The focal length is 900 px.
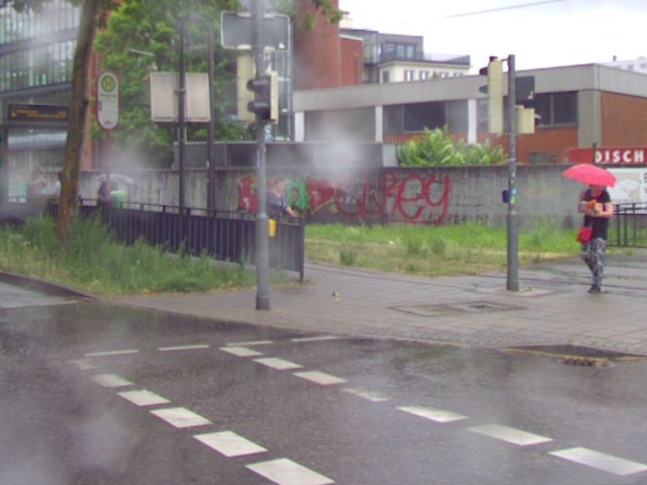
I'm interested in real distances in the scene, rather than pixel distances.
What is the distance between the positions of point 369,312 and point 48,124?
1333cm

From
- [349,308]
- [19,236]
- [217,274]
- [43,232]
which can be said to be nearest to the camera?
[349,308]

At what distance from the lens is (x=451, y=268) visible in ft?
56.2

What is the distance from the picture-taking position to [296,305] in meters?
11.9

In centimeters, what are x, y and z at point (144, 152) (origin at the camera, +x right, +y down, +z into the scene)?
(-929, -454, 4583)

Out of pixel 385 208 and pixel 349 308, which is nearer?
pixel 349 308

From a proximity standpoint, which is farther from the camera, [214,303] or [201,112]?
[201,112]

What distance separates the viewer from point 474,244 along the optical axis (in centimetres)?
2219

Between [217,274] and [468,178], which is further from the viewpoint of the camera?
[468,178]

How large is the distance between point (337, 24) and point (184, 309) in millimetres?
4853

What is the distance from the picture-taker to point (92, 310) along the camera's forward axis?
43.0ft

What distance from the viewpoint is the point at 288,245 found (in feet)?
47.2

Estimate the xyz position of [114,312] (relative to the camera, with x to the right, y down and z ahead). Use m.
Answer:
(-3.08, 0.99, 13.18)

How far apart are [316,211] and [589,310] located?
16.4 metres

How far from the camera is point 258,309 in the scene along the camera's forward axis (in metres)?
11.5

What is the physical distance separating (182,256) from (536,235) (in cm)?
1160

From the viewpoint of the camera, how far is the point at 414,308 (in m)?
11.8

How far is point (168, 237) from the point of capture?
16503 mm

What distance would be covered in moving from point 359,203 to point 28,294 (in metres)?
14.7

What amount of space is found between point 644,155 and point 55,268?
1751 cm

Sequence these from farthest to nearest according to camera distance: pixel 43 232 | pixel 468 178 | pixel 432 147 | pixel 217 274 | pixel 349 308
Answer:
pixel 432 147 → pixel 468 178 → pixel 43 232 → pixel 217 274 → pixel 349 308

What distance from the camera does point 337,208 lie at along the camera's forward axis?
2720 centimetres

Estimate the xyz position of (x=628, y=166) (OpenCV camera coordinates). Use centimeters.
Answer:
(807, -198, 2408)
